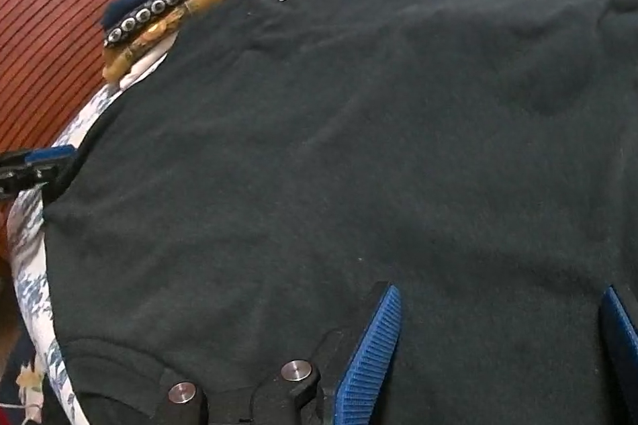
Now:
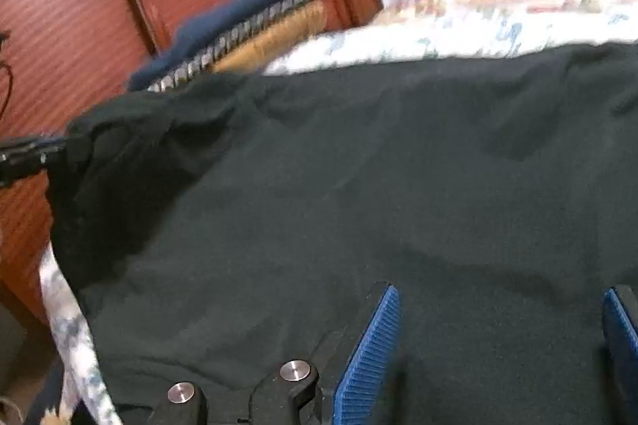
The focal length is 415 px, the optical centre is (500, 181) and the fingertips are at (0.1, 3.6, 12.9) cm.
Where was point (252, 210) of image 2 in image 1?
[227, 158]
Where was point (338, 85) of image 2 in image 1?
[330, 14]
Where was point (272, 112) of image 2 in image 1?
[255, 42]
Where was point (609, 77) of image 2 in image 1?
out of view
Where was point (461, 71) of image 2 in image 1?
[475, 7]
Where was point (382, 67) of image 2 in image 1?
out of view
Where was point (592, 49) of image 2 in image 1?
out of view
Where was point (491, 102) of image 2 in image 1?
[511, 46]
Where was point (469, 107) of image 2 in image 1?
[484, 51]
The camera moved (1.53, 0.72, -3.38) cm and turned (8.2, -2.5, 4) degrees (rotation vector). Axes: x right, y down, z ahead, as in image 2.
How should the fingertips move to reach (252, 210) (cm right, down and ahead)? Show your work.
Match in image 1: (227, 158)
Lens distortion: too large to triangulate
Depth by eye: about 20.6 cm
Right of the camera: about -14.1 cm
Down from the camera: about 1.6 cm
From the fingertips = (right, down, depth) - fingertips = (-14.1, 1.6, 20.6) - (0.1, 3.6, 12.9) = (-14.2, -2.0, 7.7) cm
If I closed now, would that point be between the fingertips? no
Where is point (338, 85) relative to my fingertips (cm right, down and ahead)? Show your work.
Match in image 1: (330, 14)
Lens distortion: too large to triangulate
Depth by eye: about 27.1 cm
Right of the camera: about -11.4 cm
Down from the camera: about -6.8 cm
From the fingertips = (right, down, depth) - fingertips = (-11.4, -6.8, 27.1) - (0.1, 3.6, 12.9) = (-11.5, -10.4, 14.2) cm
If I closed now, would that point be between the fingertips? no
